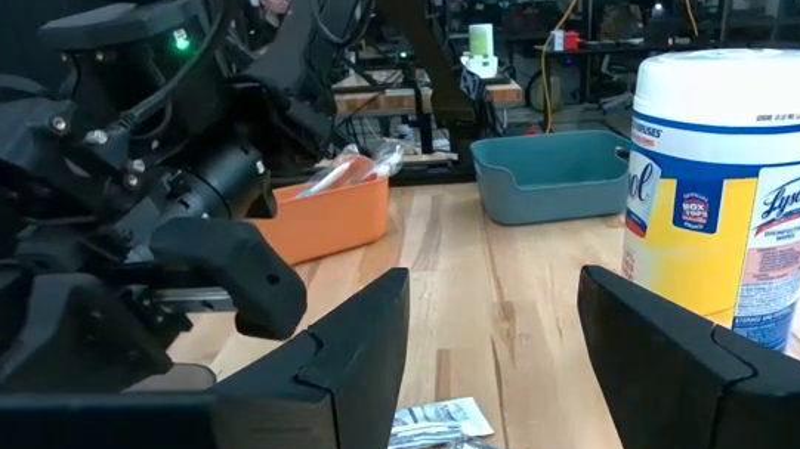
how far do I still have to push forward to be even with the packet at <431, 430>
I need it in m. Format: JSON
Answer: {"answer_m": 0.134}
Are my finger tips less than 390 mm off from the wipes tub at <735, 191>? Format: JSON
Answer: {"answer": true}
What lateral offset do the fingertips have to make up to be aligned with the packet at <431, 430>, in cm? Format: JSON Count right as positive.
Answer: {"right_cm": -2.9}
